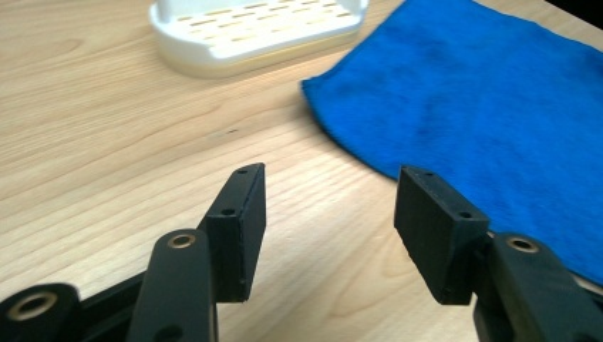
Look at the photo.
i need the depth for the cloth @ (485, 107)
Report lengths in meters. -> 0.236
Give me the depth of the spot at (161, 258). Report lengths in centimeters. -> 6.0
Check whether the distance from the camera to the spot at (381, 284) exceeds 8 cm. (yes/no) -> Yes.
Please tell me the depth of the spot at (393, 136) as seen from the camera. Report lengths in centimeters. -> 19.6
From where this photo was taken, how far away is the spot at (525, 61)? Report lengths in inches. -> 11.6
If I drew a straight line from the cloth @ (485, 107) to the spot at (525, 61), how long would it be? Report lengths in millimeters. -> 111
